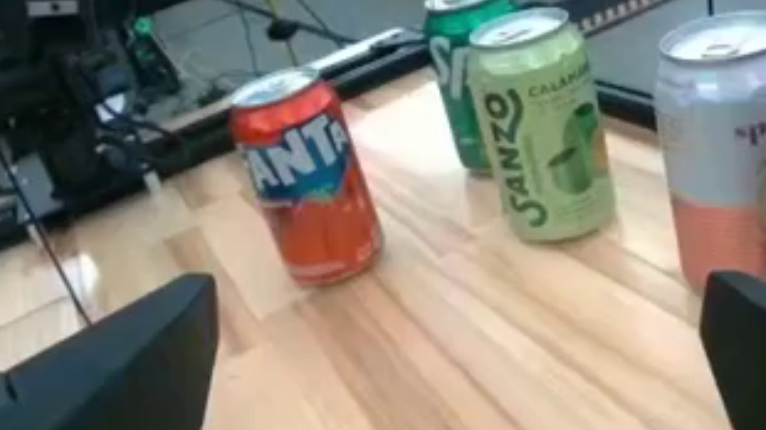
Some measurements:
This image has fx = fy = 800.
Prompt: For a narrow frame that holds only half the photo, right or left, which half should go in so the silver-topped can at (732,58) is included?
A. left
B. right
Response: B.

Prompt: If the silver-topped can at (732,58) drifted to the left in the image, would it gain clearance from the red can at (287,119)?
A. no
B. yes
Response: A.

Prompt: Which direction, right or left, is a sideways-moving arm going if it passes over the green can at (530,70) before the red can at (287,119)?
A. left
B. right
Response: A.

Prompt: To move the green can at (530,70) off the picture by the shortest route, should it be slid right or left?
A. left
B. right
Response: B.

